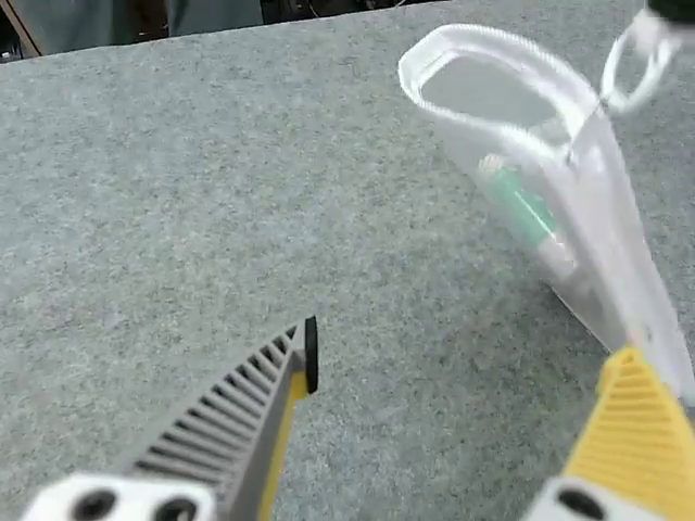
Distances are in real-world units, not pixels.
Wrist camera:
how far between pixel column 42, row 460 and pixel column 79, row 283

approximately 117mm

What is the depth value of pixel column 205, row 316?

approximately 344mm

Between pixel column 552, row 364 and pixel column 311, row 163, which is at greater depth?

pixel column 311, row 163

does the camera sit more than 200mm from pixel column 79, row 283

yes

